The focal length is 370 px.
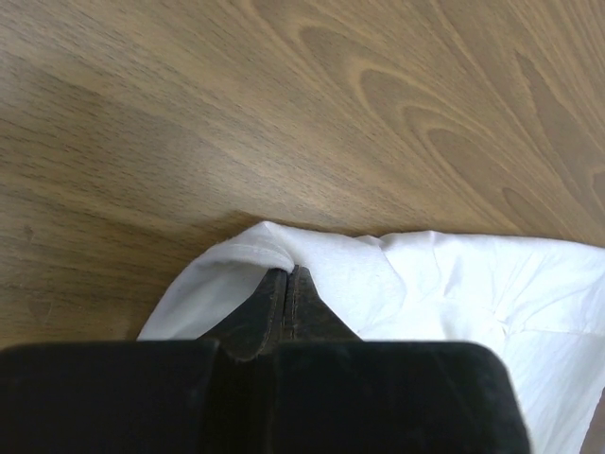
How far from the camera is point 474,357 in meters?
0.033

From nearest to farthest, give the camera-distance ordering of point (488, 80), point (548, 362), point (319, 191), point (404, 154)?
point (319, 191)
point (404, 154)
point (488, 80)
point (548, 362)

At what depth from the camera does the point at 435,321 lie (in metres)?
0.243

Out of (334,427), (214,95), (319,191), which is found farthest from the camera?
(319,191)

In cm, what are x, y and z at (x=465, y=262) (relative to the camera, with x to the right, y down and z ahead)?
(10.6, 2.0, 24.2)

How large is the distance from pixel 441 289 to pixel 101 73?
213mm

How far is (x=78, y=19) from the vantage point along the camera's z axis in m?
0.108

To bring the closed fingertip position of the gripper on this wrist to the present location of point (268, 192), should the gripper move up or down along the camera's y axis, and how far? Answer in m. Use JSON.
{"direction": "up", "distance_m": 0.033}

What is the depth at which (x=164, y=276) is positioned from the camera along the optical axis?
141 millimetres

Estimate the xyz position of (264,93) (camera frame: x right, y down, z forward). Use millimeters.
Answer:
(-16, -54, 144)

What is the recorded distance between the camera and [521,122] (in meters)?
0.251

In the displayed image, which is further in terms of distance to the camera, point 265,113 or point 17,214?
point 265,113

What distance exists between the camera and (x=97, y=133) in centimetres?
11.7

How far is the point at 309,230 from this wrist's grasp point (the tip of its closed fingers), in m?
0.029

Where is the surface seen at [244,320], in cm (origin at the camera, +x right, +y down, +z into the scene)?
(-1.5, 2.1, 8.9)

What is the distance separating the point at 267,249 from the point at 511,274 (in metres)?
0.224

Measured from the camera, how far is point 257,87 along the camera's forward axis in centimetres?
14.2

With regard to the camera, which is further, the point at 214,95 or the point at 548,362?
the point at 548,362

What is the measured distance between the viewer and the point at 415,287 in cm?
21.9

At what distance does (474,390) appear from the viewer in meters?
0.031

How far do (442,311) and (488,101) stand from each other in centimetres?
13.6

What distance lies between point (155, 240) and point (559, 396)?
1.703ft

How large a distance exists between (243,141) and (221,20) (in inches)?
1.67

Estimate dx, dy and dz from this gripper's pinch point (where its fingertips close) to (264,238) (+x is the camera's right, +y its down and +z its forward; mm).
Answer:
(-11, -14, 4)

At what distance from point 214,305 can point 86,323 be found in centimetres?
4.5

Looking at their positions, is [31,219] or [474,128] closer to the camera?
[31,219]

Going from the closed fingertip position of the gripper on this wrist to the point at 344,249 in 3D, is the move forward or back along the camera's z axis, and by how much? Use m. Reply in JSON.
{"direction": "forward", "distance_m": 0.028}
